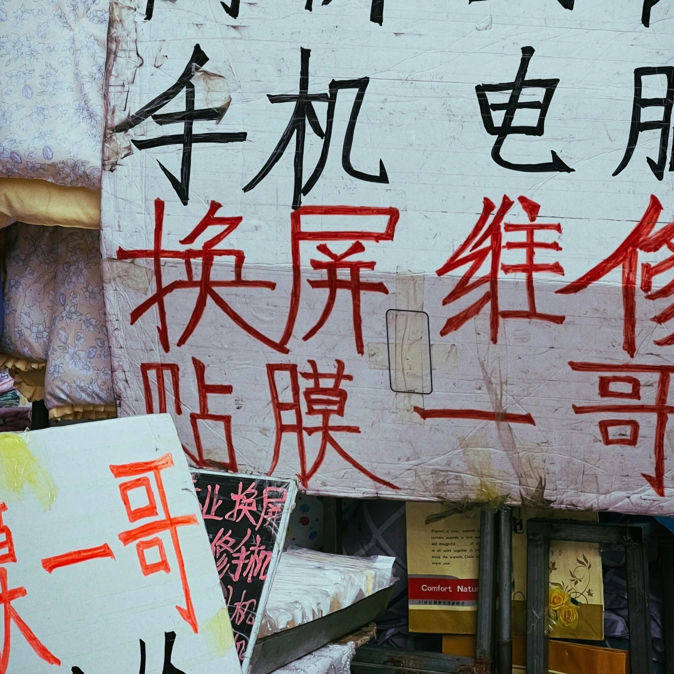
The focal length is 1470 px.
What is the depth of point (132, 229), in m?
2.94
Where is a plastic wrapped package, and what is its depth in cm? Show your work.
Location: (319, 586)
Opposite edges: (265, 607), (393, 560)
Size in the image = sqrt((393 - 265)^2 + (607 - 560)^2) = 136 px
Physical size: about 25.0 cm
Distance = focal length * physical size / size in the image = 1470 * 25.0 / 136 = 270.2 cm
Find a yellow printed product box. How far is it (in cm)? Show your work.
Location: (458, 573)
Opposite edges: (409, 557), (601, 593)
Size in the image = sqrt((601 - 409)^2 + (593 - 557)^2) = 195 px
Physical size: about 43.4 cm
Distance = focal length * physical size / size in the image = 1470 * 43.4 / 195 = 327.2 cm
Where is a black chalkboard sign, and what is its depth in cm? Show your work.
Location: (244, 542)
Opposite edges: (243, 476), (244, 673)
Size in the image = sqrt((244 - 243)^2 + (673 - 476)^2) = 197 px
Physical size: about 34.0 cm
Distance = focal length * physical size / size in the image = 1470 * 34.0 / 197 = 253.7 cm
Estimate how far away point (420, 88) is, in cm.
281.1
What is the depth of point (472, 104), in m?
2.79
